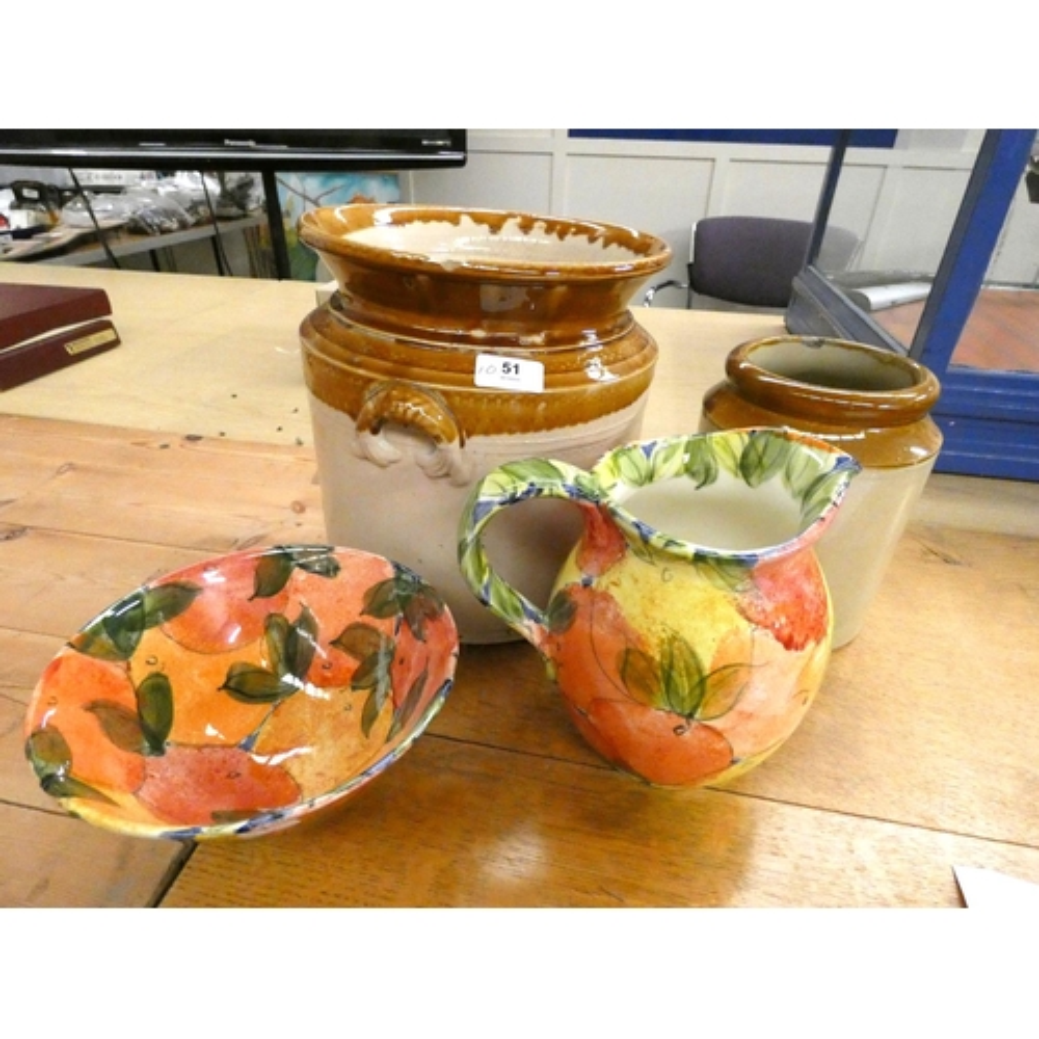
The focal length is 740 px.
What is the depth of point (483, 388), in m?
0.363
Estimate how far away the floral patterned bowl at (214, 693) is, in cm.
35.8
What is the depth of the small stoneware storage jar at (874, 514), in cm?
38.6
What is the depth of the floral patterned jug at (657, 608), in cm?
29.9
